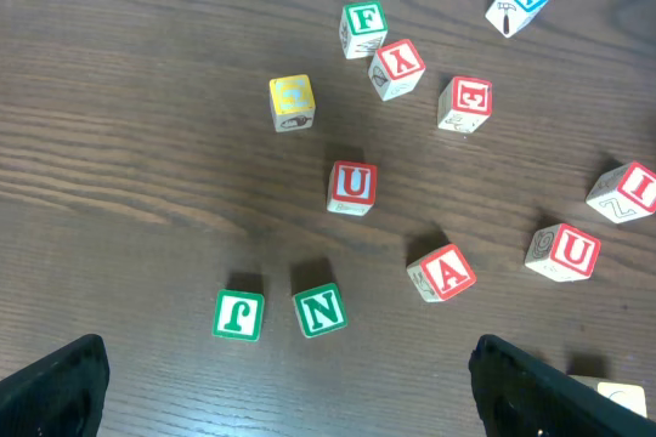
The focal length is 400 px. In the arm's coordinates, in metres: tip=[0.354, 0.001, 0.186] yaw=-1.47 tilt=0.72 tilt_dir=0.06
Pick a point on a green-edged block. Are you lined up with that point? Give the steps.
Green-edged block: at (320, 307)
Going straight down, the gripper lands at: (272, 337)
Gap right in the picture ≈ 0.030 m
Gap up in the picture ≈ 0.020 m
Picture right, in the arm's axes = (cos(yaw), sin(yaw)) = (cos(-1.47), sin(-1.47)) = (0.101, -0.995)
Picture up, in the arm's axes = (-sin(yaw), cos(yaw)) = (0.995, 0.101)
Move = gap right · picture right + gap up · picture up = 0.030 · (0.101, -0.995) + 0.020 · (0.995, 0.101) = (0.023, -0.028) m
New position = tip + move = (0.354, 0.001) + (0.023, -0.028) = (0.377, -0.027) m
Length of the move = √(0.023² + (-0.028)²) = 0.036 m
Lined up (within 0.02 m)? 0.036 ≥ 0.02, so no
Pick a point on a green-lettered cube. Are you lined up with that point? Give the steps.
Green-lettered cube: at (362, 23)
Going straight down, the gripper lands at: (272, 337)
Gap right in the picture ≈ 0.065 m
Gap up in the picture ≈ 0.240 m
Picture right, in the arm's axes = (cos(yaw), sin(yaw)) = (cos(-1.47), sin(-1.47)) = (0.101, -0.995)
Picture up, in the arm's axes = (-sin(yaw), cos(yaw)) = (0.995, 0.101)
Move = gap right · picture right + gap up · picture up = 0.065 · (0.101, -0.995) + 0.240 · (0.995, 0.101) = (0.245, -0.040) m
New position = tip + move = (0.354, 0.001) + (0.245, -0.040) = (0.599, -0.039) m
Length of the move = √(0.245² + (-0.040)²) = 0.248 m
Lined up (within 0.02 m)? 0.248 ≥ 0.02, so no
